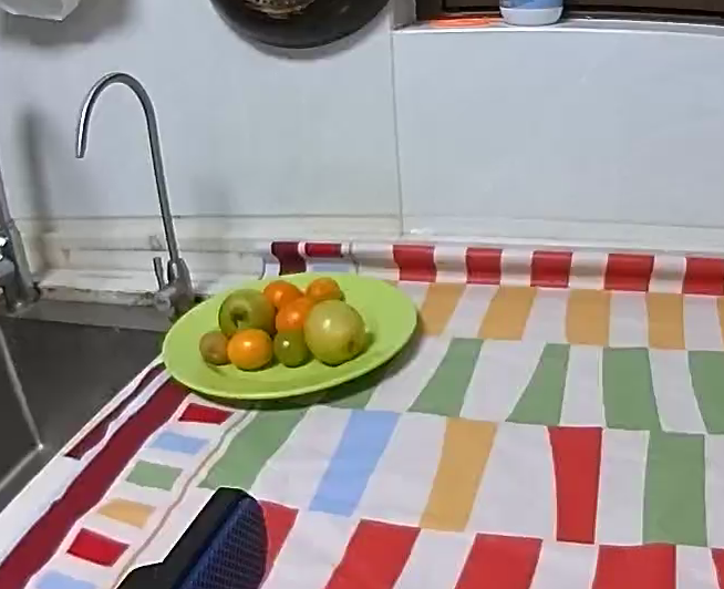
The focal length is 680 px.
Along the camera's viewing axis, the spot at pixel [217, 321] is 22.7 inches out.
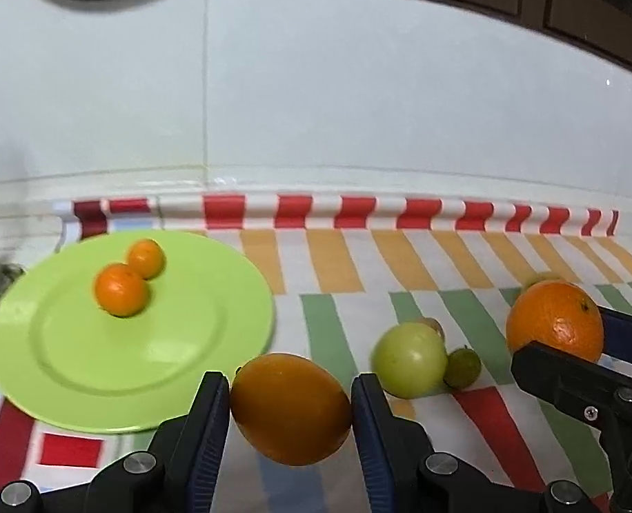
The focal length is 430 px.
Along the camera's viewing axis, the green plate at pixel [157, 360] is 10.5 inches out.
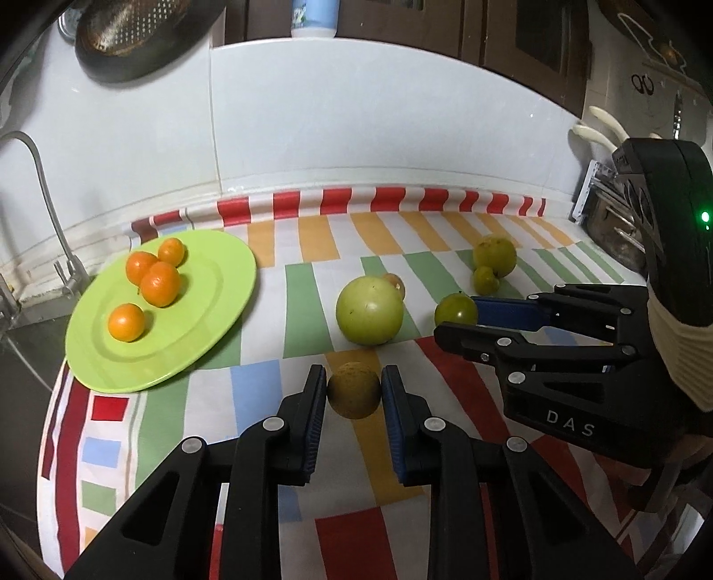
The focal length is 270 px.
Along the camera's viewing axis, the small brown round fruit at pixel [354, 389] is 4.4 inches out.
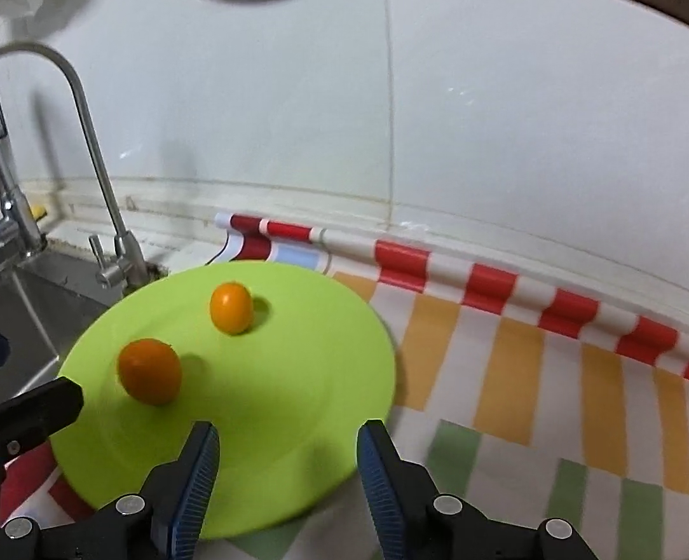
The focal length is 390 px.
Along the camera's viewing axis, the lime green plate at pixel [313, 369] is 9.3 inches out.
